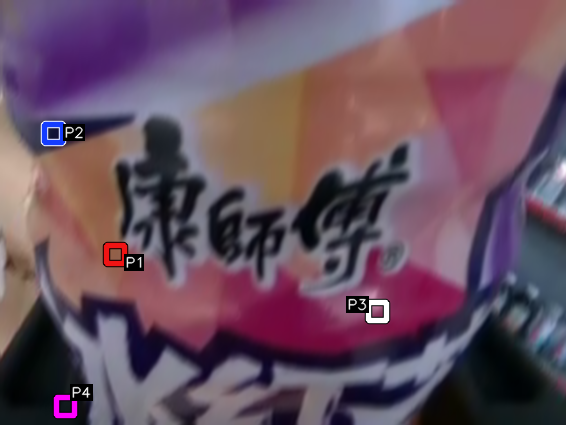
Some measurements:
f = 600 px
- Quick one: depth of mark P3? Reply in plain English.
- 6.4 cm from the camera.
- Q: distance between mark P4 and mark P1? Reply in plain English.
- I'd say 2.9 cm.
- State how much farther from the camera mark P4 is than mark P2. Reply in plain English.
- by 2.0 cm
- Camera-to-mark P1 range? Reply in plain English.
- Estimated at 6.0 cm.
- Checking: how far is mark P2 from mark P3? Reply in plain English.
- ~3.8 cm
